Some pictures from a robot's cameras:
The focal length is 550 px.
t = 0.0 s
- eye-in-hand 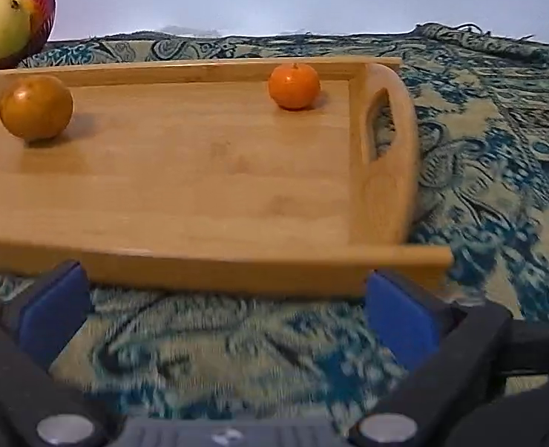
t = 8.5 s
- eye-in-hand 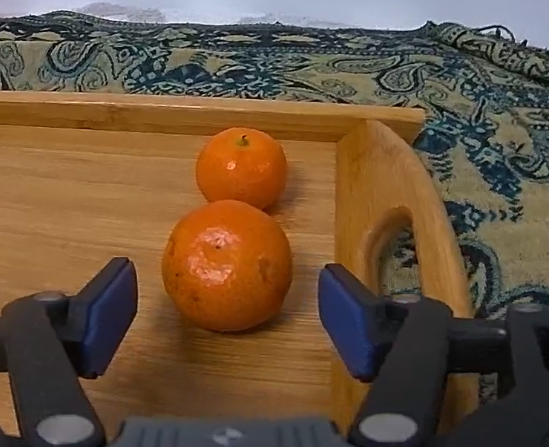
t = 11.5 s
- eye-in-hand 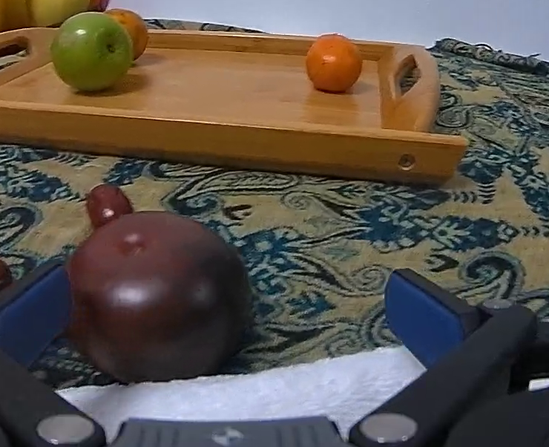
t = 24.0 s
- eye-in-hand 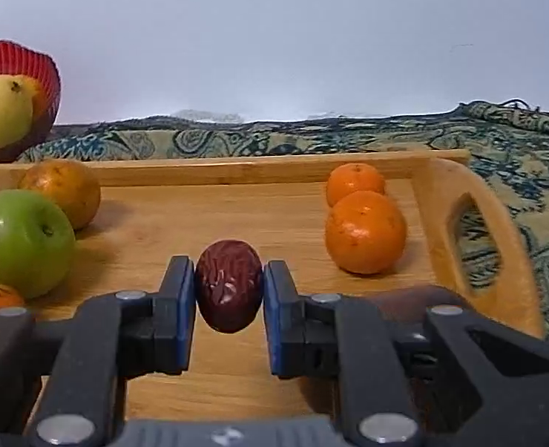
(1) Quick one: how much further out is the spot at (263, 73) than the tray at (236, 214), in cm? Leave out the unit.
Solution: 30.8
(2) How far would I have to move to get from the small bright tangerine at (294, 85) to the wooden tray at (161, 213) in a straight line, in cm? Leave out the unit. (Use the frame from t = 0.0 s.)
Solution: 14.5
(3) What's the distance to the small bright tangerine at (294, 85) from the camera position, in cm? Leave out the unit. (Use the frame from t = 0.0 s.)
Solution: 37.9
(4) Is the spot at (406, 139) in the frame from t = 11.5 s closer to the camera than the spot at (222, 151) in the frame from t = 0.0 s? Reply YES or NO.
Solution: YES
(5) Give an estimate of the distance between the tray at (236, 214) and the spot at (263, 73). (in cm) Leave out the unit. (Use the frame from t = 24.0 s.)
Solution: 35.6
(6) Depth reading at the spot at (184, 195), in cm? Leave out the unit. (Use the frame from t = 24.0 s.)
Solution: 38.5
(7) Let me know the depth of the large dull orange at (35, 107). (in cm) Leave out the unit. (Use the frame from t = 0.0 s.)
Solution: 34.4
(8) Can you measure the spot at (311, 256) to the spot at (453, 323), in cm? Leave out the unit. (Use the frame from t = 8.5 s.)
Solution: 11.7
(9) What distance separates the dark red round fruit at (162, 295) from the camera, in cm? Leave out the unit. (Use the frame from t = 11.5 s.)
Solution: 16.2
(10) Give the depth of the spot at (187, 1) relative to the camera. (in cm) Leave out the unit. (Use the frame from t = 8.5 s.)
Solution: 52.9
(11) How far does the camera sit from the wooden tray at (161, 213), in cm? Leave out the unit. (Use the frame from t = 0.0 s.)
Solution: 29.6
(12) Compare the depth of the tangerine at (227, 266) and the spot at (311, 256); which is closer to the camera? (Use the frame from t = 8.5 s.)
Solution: tangerine at (227, 266)
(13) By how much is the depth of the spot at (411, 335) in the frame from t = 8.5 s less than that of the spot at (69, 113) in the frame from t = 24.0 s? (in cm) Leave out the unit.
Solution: 63.6
